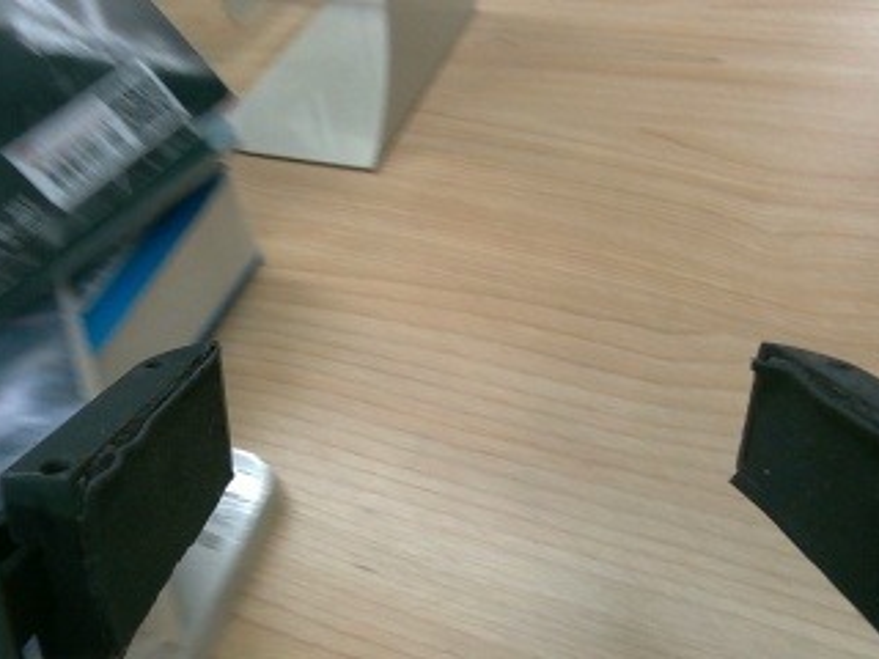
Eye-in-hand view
**If a pan meant to centre the book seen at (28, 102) went the right way but far too far, which edge of the view would the book drift toward, right or left?
(1) left
(2) right**
2

**Is the book farther from the right or left edge of the photo?
(1) right
(2) left**
1

